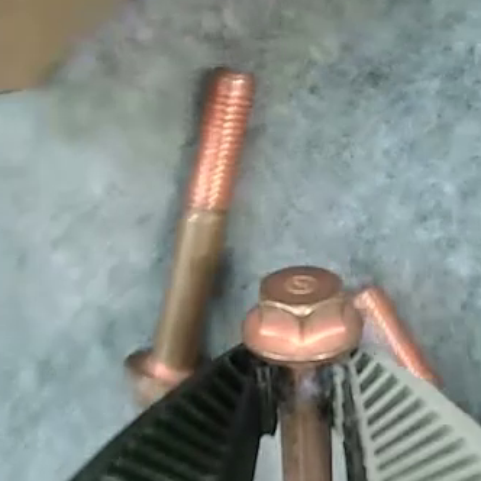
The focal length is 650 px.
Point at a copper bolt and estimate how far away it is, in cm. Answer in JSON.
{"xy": [374, 302], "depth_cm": 13.9}
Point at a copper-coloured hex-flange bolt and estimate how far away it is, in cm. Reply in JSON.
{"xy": [303, 323], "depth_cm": 11.2}
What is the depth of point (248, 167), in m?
0.136
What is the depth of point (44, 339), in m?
0.154
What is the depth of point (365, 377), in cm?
10.9
